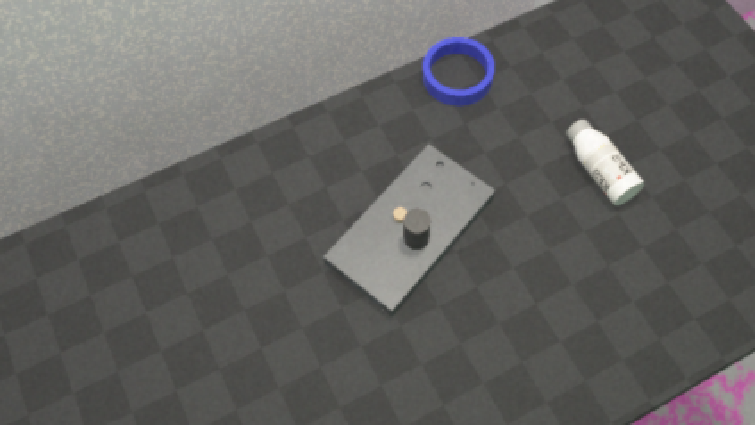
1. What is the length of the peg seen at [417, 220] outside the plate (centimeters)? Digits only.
4.8
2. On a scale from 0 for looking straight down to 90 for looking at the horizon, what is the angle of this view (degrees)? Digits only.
26
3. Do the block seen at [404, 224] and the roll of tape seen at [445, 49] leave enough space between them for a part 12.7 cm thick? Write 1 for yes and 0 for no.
0
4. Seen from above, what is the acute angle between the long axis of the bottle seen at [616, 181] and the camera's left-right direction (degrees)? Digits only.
61
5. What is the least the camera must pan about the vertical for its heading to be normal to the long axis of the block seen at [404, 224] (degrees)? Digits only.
50
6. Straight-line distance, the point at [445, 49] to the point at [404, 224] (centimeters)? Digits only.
28.9
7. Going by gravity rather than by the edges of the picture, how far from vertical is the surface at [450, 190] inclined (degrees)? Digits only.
90
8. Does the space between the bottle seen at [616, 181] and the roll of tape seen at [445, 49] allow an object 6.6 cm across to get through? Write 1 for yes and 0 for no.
1
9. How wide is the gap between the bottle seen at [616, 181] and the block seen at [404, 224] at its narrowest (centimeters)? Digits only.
11.2
